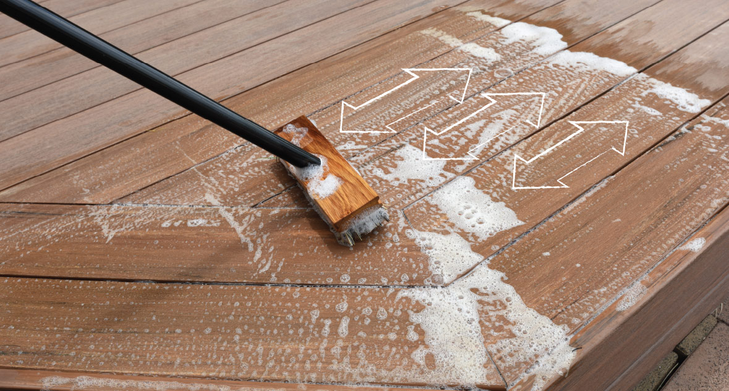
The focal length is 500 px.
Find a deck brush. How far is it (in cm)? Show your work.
Position in the image: (333, 184)
Edges: (289, 123), (368, 232)
Size in the image = sqrt((368 - 289)^2 + (232 - 123)^2) = 135 px
Physical size ≈ 22.0 cm
Distance from the camera = focal length * physical size / size in the image = 500 * 22.0 / 135 = 81.5 cm
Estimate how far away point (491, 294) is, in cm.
74.1
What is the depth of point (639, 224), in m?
0.793
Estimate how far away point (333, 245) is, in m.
0.810
